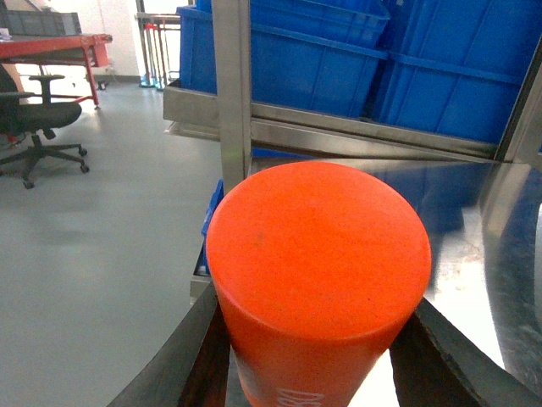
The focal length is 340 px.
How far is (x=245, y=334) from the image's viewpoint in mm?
69

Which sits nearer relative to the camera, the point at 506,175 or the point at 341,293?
the point at 341,293

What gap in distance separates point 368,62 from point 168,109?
461 mm

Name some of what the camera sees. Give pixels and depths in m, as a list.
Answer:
- orange capacitor (318, 270): 0.068 m

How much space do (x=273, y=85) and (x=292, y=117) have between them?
0.374ft

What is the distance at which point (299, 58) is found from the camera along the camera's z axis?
30.61 inches

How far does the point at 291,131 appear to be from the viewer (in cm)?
73.6

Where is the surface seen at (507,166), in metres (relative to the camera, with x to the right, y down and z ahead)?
(0.507, -0.098, 0.747)

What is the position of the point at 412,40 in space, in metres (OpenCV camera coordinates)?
(0.282, -0.357, 0.711)

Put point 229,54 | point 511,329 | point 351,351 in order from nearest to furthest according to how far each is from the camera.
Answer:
point 351,351
point 511,329
point 229,54

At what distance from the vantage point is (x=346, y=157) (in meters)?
0.771

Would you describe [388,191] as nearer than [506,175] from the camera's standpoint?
Yes

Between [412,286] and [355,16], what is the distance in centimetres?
80.8

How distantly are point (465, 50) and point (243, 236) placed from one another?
0.838 meters

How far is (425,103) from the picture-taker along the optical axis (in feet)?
2.558

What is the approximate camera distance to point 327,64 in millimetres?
786

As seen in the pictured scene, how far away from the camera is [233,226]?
7.1 centimetres

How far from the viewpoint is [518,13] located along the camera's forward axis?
2.220 ft
